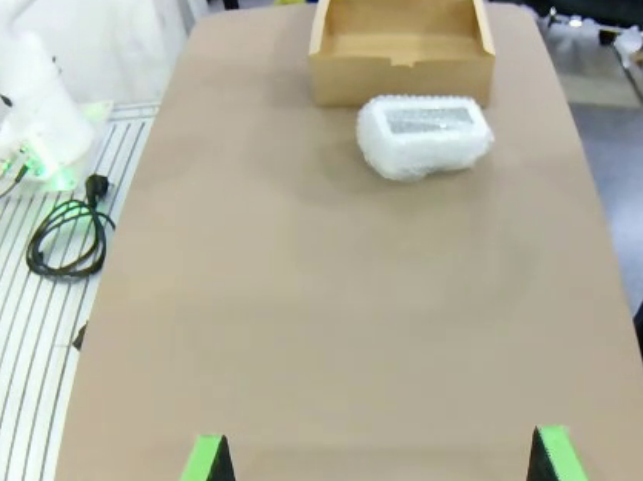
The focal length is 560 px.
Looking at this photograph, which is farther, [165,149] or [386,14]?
[386,14]

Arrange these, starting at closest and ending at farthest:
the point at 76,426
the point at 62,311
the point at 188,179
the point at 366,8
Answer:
the point at 76,426 < the point at 188,179 < the point at 62,311 < the point at 366,8

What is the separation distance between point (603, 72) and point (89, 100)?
221.9cm

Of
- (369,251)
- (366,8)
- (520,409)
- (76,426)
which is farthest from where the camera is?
(366,8)

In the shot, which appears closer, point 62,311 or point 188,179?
point 188,179

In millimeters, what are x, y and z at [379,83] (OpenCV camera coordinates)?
(74, -211, 731)

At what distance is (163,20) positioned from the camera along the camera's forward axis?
1.925 metres

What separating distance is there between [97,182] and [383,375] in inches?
23.93

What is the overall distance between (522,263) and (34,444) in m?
0.656

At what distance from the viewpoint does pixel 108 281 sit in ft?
2.052

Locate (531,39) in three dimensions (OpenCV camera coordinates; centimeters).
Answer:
(34.0, -34.1, 84.8)

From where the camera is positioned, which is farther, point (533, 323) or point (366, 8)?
point (366, 8)

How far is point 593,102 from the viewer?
2.122m

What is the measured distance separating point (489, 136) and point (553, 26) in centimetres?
227.5

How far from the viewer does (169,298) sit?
1.978 ft

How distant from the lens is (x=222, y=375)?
54.1 centimetres

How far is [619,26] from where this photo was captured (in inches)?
78.22

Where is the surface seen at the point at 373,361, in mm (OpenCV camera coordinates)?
(49, 117, 532)

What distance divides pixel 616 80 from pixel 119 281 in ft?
7.709

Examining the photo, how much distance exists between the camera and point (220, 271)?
0.618 metres

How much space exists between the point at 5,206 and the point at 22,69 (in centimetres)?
27.0

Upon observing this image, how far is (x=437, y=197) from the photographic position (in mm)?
652

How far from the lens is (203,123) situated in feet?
2.555
